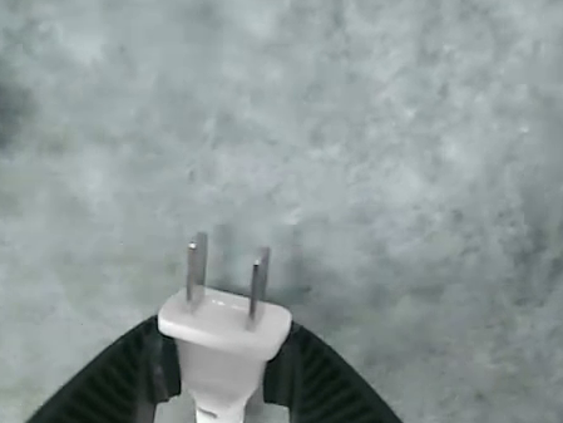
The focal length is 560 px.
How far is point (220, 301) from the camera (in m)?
0.116
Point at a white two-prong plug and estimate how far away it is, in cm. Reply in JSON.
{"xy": [227, 333], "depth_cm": 11.0}
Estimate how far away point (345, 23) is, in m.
0.097
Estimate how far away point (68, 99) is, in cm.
10.6
